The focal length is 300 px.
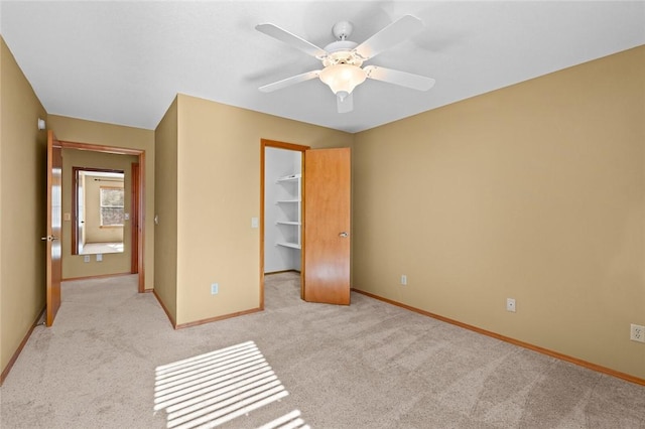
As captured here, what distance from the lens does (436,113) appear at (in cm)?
342

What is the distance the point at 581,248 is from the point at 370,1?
7.91ft

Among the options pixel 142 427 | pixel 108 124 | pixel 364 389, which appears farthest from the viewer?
pixel 108 124

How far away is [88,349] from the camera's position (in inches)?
99.6

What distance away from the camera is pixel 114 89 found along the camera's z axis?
9.65ft

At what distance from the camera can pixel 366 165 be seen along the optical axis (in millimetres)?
4340

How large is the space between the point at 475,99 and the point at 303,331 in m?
2.90

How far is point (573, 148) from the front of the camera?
95.7 inches

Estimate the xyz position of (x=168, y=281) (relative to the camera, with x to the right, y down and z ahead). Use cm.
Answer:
(-172, 75, 338)

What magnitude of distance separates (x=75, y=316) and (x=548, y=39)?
499 centimetres

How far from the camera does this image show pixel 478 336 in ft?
9.53

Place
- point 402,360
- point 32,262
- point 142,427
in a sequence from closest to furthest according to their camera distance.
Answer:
1. point 142,427
2. point 402,360
3. point 32,262

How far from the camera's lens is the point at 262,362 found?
93.2 inches

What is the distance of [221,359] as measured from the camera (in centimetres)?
241

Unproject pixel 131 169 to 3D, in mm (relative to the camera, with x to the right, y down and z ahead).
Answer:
(-3428, -805, 5426)

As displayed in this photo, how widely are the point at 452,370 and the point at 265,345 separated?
152cm

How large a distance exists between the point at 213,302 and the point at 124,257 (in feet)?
10.4

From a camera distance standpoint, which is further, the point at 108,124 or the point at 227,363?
the point at 108,124

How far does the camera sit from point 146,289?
171 inches

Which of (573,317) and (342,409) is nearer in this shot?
(342,409)

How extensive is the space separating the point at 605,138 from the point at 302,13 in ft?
7.82

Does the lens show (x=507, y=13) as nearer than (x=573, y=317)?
Yes

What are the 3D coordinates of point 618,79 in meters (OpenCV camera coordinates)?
(2.18, -1.00, 2.22)
